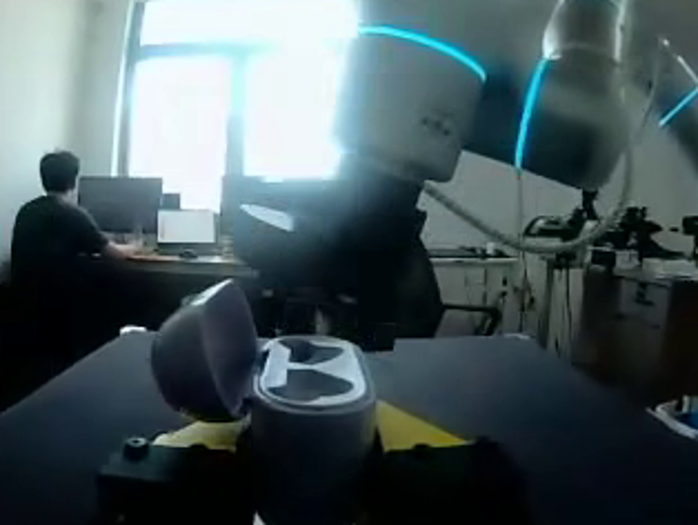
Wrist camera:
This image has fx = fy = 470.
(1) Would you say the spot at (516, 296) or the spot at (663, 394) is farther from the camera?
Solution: Between the spot at (516, 296) and the spot at (663, 394), the one lying at greater depth is the spot at (516, 296).
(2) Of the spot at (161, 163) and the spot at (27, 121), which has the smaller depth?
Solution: Of the spot at (161, 163) and the spot at (27, 121), the one in front from the camera's view is the spot at (27, 121).
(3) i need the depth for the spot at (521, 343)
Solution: The picture puts the spot at (521, 343) at a depth of 0.74 metres.
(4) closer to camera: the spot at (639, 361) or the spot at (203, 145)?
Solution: In this photo, of the spot at (639, 361) and the spot at (203, 145), the one closer to the camera is the spot at (639, 361).
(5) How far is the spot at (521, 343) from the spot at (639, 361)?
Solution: From the spot at (521, 343) to the spot at (639, 361) it is 1.37 metres.
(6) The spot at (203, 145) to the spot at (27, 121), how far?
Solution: The 3D distance between the spot at (203, 145) and the spot at (27, 121) comes to 1.19 metres.
